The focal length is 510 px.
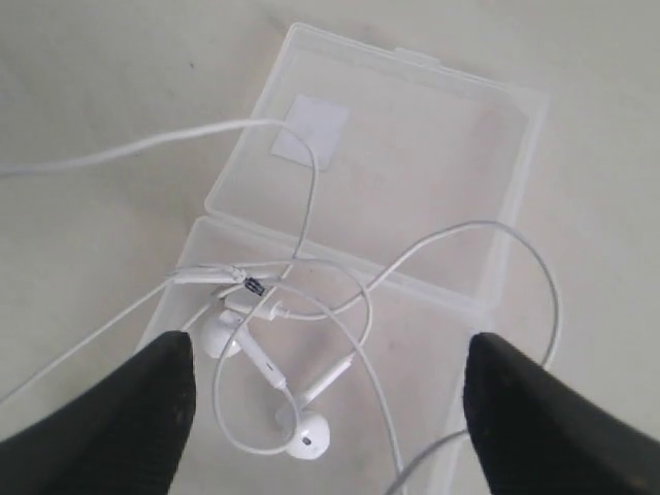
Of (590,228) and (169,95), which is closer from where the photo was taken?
(590,228)

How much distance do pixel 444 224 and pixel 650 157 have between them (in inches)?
3.66

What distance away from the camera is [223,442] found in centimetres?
17.5

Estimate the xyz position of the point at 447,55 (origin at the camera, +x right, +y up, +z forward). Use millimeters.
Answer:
(54, 78, 232)

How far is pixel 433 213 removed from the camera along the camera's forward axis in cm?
20.5

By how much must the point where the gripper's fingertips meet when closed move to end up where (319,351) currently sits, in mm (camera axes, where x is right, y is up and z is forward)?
(-5, -11, 65)

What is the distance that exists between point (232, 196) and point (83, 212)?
0.200 feet

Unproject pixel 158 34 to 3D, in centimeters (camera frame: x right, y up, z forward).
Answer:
(-8.0, 9.0, 24.0)

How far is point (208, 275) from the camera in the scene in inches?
7.40

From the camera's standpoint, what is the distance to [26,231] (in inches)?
8.10

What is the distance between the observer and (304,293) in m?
0.191

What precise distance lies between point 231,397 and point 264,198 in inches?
3.03

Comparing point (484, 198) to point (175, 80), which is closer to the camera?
point (484, 198)

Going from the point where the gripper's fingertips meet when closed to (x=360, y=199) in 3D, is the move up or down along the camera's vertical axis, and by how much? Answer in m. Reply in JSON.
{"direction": "up", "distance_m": 0.045}

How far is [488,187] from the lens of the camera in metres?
0.209

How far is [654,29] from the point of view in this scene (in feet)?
0.779

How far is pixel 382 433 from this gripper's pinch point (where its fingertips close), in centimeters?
7.0

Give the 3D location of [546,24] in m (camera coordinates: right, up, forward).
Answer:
(0.101, 0.094, 0.238)

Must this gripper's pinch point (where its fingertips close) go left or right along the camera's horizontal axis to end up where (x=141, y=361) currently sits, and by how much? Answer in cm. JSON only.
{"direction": "left", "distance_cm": 3.7}

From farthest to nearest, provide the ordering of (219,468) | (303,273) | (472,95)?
(472,95), (303,273), (219,468)

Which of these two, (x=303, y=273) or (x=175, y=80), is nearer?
(x=303, y=273)

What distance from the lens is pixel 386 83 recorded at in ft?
0.744

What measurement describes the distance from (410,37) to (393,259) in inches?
4.26

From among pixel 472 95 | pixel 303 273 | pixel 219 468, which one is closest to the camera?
pixel 219 468

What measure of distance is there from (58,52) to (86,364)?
0.476ft

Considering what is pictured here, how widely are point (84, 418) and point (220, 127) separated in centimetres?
16.0

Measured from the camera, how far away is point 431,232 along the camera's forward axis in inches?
7.95
